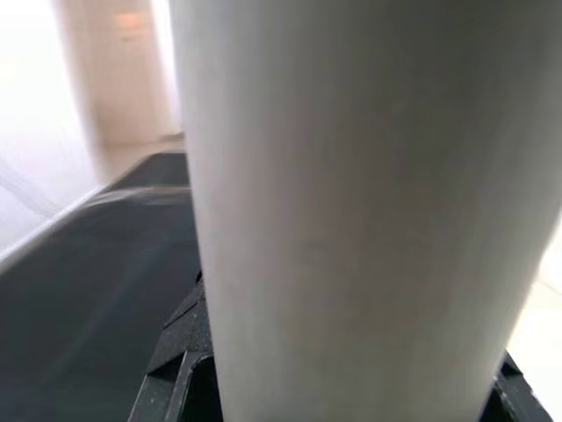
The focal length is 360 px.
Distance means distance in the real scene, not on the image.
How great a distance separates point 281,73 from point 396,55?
0.013 meters

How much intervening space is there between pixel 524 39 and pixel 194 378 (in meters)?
0.065

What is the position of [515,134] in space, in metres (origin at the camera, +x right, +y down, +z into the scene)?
(0.027, -0.009, 0.041)

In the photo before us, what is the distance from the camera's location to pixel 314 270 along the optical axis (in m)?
0.049

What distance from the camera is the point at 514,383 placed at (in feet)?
0.207

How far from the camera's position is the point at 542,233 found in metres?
0.049

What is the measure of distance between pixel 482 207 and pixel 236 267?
0.113ft

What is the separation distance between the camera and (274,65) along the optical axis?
0.133 feet

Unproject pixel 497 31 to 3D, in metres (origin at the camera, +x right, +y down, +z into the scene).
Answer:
(0.022, -0.018, 0.036)

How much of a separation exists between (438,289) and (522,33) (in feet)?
0.103

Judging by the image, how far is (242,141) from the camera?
0.150 feet

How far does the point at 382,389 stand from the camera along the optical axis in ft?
0.185

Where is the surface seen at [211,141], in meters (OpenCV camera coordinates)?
(-0.010, -0.009, 0.049)

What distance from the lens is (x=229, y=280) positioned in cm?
5.6

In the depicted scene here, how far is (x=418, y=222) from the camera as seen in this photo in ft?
0.145

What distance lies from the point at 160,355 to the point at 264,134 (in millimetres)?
45

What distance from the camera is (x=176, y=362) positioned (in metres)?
0.062

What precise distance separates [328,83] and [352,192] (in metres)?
0.013
